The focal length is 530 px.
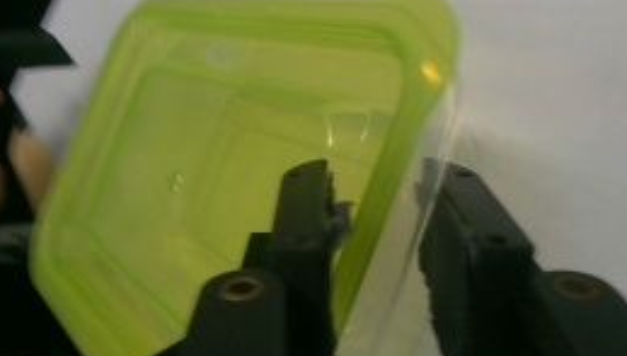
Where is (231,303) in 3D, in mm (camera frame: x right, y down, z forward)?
(-10, 16, 68)

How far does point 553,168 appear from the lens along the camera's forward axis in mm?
127

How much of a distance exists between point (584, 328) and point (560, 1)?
106mm

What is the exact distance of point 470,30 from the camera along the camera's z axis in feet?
0.505

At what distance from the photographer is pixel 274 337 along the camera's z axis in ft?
0.201

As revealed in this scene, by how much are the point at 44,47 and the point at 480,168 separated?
22.1cm

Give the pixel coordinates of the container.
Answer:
(231, 199)

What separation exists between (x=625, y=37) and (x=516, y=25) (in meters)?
0.029

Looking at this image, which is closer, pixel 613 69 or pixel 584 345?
pixel 584 345

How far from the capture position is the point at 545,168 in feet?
0.422

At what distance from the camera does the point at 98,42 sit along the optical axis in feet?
1.161

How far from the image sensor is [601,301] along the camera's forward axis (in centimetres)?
6.6

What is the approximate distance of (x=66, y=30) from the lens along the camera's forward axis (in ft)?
1.334

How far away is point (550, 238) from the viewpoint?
124 millimetres

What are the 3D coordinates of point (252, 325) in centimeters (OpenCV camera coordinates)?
(-0.7, 1.8, 6.4)

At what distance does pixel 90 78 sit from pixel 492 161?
28.7 cm
